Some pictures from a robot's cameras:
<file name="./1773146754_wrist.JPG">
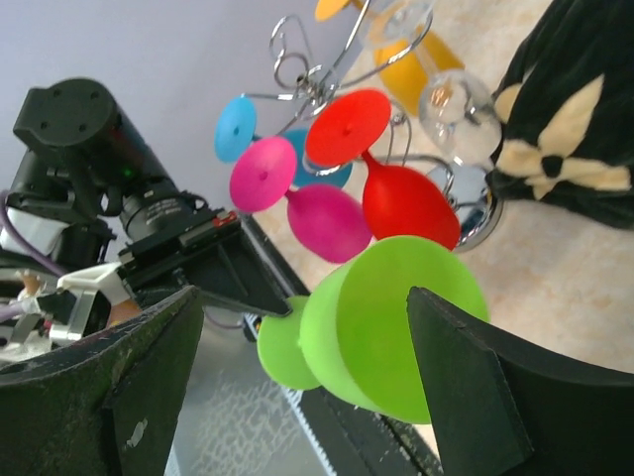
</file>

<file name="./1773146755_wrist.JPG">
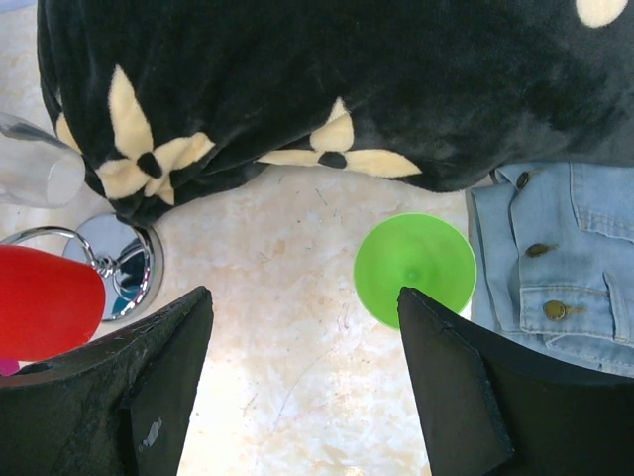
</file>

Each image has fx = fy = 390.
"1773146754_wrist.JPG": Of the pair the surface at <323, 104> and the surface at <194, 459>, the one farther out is the surface at <194, 459>.
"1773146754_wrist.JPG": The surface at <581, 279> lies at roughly 45.3 centimetres from the camera.
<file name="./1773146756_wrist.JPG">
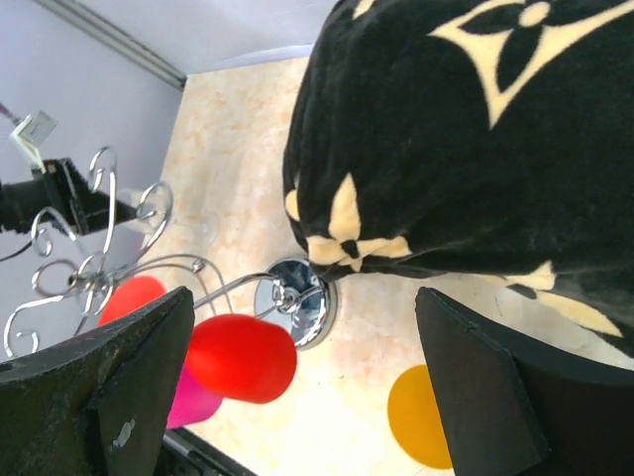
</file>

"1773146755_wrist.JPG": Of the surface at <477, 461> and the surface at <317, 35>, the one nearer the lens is the surface at <477, 461>.
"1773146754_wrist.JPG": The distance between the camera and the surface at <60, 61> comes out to 66.5 centimetres.
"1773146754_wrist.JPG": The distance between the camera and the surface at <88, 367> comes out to 7.5 centimetres.
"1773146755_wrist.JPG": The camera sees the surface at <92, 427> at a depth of 6.7 centimetres.
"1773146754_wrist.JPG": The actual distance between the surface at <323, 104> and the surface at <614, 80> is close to 25.6 centimetres.
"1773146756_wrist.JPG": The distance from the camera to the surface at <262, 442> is 59.7 centimetres.
